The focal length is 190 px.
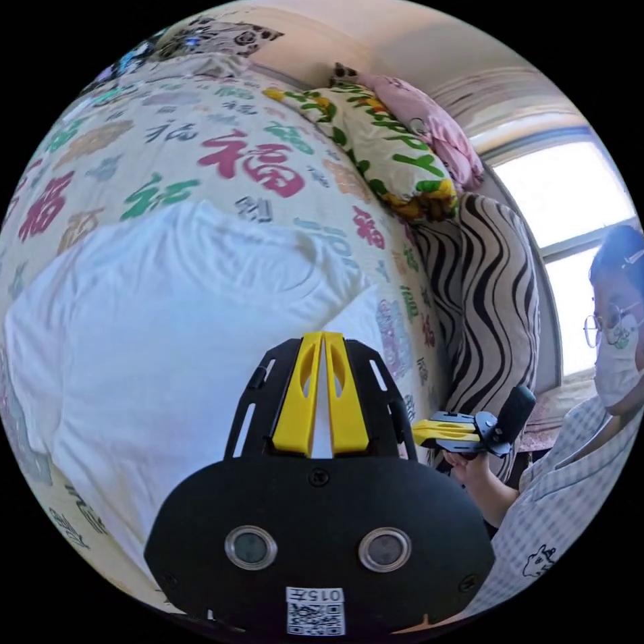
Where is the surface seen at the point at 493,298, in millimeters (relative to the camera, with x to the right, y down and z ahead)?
(476, -73, 397)

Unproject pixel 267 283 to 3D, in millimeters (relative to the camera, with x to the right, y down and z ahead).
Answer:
(-68, -48, 231)

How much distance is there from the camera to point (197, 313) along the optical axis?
16.9 centimetres

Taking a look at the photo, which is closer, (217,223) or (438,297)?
(217,223)

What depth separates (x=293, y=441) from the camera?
2.37 inches

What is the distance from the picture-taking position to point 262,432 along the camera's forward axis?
62mm

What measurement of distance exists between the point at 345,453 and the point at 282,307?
0.651ft

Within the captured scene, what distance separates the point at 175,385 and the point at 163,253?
13.7 cm

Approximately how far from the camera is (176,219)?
165 millimetres

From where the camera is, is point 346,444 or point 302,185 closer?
point 346,444

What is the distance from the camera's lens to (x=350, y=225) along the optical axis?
40.2 cm

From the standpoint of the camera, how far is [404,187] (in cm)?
49.7

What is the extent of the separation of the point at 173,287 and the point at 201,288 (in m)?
0.030

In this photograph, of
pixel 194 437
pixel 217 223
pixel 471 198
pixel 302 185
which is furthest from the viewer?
pixel 471 198

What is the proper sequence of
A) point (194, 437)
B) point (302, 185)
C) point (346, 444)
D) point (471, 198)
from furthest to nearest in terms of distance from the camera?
1. point (471, 198)
2. point (302, 185)
3. point (194, 437)
4. point (346, 444)

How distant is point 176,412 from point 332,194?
49.2 centimetres

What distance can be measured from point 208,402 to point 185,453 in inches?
2.29

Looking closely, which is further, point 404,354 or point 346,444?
point 404,354

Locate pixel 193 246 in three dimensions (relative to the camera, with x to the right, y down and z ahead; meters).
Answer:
(-0.146, -0.087, 0.178)

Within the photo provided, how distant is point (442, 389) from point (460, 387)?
0.385 ft

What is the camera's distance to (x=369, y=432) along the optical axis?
0.206 ft

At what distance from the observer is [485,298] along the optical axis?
416mm

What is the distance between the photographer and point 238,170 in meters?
0.244
